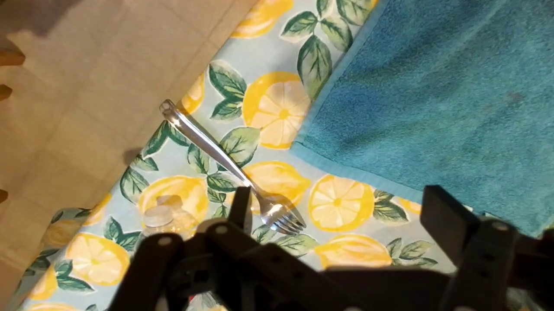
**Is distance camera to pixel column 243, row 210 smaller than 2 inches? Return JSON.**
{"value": false}

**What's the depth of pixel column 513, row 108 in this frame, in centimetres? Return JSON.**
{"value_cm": 31.0}

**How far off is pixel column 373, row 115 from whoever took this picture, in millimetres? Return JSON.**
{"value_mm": 314}

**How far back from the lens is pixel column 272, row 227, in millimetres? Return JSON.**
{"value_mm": 367}

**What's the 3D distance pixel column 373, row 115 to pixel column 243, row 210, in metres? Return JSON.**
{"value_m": 0.222}

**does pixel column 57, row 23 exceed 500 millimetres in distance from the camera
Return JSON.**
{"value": true}

